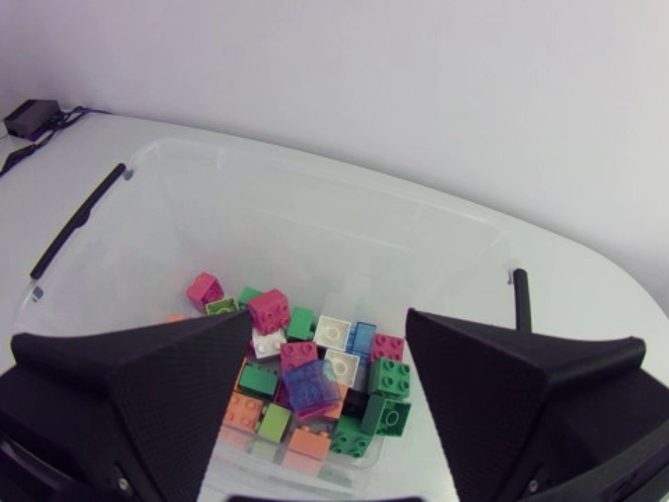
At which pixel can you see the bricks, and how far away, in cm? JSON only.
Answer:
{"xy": [319, 368], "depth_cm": 24.6}

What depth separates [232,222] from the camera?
0.25m

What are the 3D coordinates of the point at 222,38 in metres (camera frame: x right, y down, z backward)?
(-0.170, -0.319, -0.378)

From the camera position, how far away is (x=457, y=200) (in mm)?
471

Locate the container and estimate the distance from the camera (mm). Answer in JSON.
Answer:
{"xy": [319, 209], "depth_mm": 217}

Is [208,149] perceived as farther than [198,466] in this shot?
Yes

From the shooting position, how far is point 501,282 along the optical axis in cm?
17.4

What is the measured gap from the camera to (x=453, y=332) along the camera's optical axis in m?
0.08

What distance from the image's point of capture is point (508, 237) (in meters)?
0.18

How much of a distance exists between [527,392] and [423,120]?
42.7cm

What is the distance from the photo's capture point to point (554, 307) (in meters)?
0.36

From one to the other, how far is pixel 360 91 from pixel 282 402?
394mm

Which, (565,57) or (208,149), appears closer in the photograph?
(208,149)

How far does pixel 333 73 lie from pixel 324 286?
30.1 centimetres

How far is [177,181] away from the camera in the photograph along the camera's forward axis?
22.7 cm

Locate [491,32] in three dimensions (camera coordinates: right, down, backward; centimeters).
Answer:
(19.2, -26.2, -28.3)

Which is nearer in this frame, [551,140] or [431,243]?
[431,243]

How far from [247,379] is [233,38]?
1.477ft

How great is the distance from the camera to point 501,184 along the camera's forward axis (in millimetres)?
443
